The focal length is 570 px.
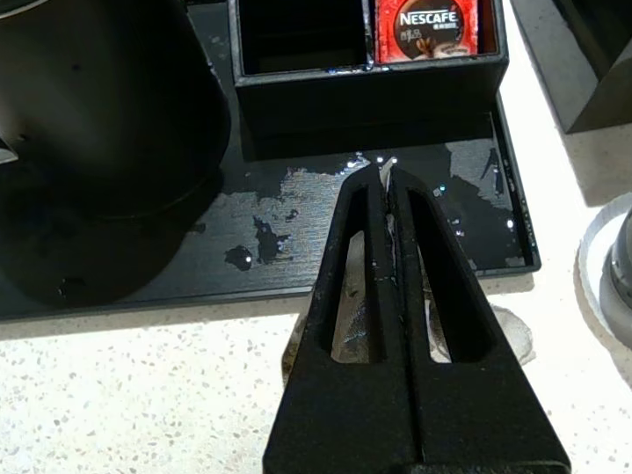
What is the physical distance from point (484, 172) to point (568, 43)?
95 mm

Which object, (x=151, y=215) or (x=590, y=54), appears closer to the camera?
(x=590, y=54)

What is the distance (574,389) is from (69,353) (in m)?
0.29

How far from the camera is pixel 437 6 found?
35.3 cm

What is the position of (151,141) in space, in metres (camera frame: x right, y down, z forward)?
(-0.088, -0.052, 0.311)

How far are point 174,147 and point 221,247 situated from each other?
0.07m

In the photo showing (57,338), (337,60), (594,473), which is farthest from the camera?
(337,60)

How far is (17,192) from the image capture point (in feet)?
1.23

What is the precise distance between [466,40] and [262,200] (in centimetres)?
16.6

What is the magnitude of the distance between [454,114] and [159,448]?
272 mm

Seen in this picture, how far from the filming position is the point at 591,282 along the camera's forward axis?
33.6 cm

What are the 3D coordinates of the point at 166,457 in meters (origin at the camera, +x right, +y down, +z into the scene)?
(-0.083, 0.123, 0.327)

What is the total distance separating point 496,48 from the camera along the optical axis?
12.92 inches

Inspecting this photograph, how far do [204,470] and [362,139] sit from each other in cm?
22.2

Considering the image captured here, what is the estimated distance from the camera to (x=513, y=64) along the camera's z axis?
39.4 cm

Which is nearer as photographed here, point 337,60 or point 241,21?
point 241,21

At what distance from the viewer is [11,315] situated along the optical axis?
344 millimetres

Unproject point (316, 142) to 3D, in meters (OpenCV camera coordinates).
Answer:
(0.001, -0.063, 0.378)

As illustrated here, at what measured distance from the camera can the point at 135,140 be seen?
0.991 feet

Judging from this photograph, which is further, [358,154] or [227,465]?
[358,154]

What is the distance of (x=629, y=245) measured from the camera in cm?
29.9

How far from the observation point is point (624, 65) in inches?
12.02

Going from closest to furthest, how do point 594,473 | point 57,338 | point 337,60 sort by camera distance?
1. point 594,473
2. point 57,338
3. point 337,60
